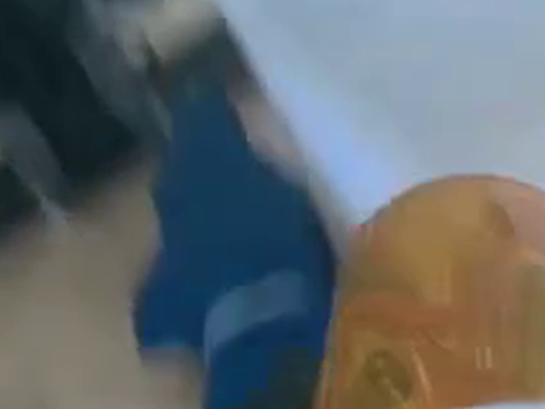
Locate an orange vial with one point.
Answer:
(474,327)

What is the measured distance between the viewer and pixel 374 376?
0.075m

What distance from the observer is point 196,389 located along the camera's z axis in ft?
1.680

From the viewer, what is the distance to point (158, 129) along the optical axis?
0.649m

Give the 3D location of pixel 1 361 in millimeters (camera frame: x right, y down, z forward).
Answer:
(-181, 108, 585)

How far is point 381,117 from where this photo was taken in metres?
0.479

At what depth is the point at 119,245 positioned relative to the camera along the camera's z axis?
625 mm

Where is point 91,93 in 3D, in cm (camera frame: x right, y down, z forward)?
(-12.1, -7.4, 60.2)

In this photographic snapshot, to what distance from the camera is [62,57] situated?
0.584m

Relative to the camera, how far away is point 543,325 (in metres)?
0.076

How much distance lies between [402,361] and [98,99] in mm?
555

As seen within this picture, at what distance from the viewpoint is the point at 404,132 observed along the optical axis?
0.484 m
